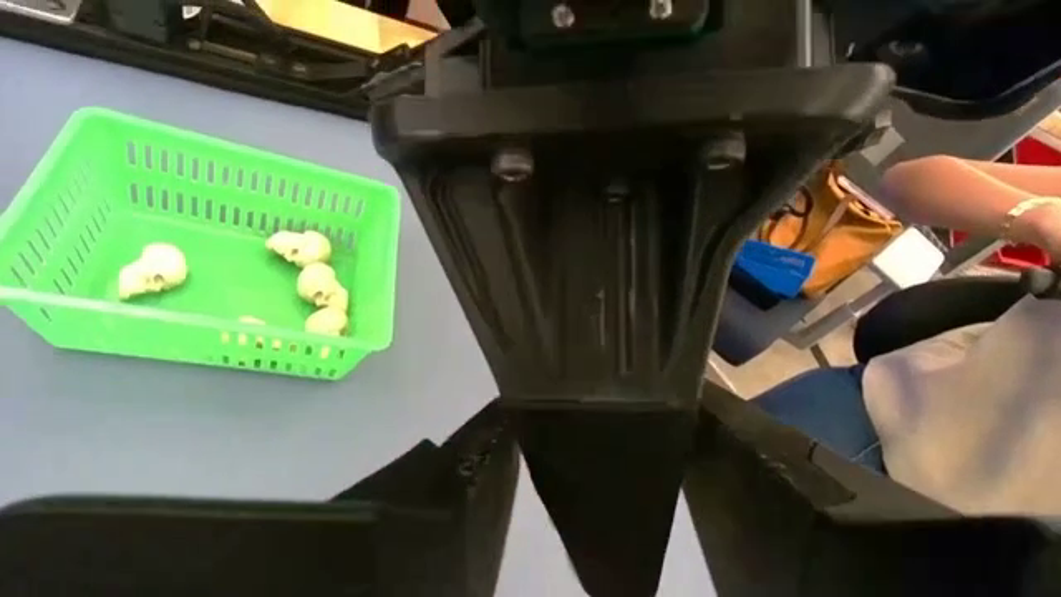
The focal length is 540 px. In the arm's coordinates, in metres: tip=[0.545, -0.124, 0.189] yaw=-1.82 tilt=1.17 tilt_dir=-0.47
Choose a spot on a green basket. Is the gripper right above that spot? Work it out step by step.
Green basket: pixel (138, 183)
Going straight down, the gripper lands: below the picture
Gap right in the picture ≈ -0.167 m
Gap up in the picture ≈ 0.178 m
Picture right, in the arm's axes = (cos(yaw), sin(yaw)) = (cos(-1.82), sin(-1.82)) = (-0.247, -0.969)
Picture up, in the arm's axes = (-sin(yaw), cos(yaw)) = (0.969, -0.247)
Move = gap right × picture right + gap up × picture up = -0.167 × (-0.247, -0.969) + 0.178 × (0.969, -0.247) = (0.214, 0.118) m
Goal = tip + move = (0.545, -0.124) + (0.214, 0.118) = (0.759, -0.006) m
Length of the move = √(0.214² + 0.118²) = 0.244 m
Lined up (within 0.02 m)? 0.244 ≥ 0.02, so no
